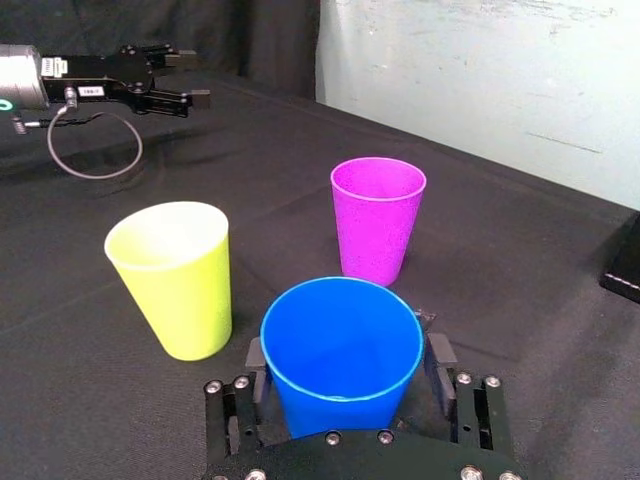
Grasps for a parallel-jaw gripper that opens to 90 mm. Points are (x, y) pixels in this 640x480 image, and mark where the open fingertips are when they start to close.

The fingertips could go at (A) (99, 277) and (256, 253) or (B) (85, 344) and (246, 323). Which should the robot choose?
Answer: A

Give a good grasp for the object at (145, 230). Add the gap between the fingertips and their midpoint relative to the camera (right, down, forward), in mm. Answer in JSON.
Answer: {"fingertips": [[100, 296], [251, 254]], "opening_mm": 85, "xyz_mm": [-83, 16, 226]}

